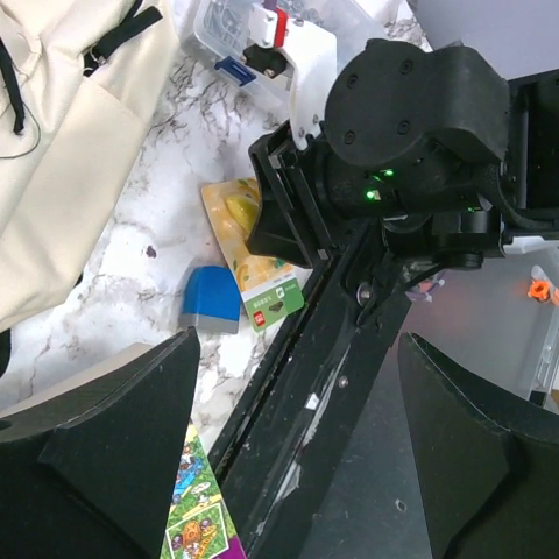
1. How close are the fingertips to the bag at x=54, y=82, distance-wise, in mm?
Distance is 245 mm.
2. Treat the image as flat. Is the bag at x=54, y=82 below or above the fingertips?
In the image, the bag at x=54, y=82 is above the fingertips.
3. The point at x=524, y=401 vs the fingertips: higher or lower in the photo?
The point at x=524, y=401 is lower in the photo.
